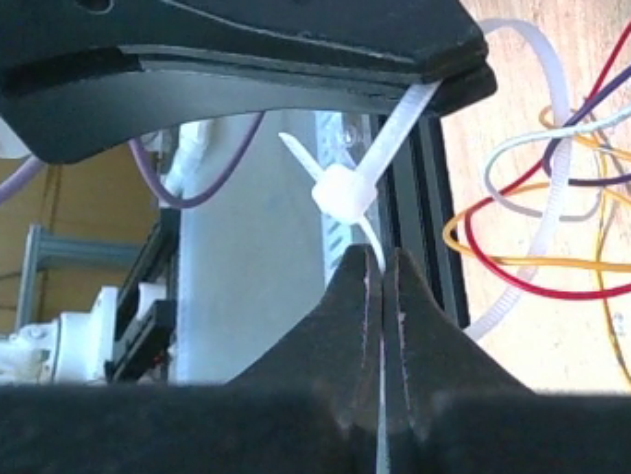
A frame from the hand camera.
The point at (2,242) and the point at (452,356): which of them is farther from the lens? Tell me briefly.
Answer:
Looks like the point at (2,242).
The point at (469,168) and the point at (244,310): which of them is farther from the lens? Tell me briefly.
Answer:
Looks like the point at (244,310).
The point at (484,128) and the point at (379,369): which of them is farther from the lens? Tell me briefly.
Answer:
Looks like the point at (484,128).
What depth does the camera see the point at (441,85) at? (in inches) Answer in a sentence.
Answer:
It's about 4.7 inches away.
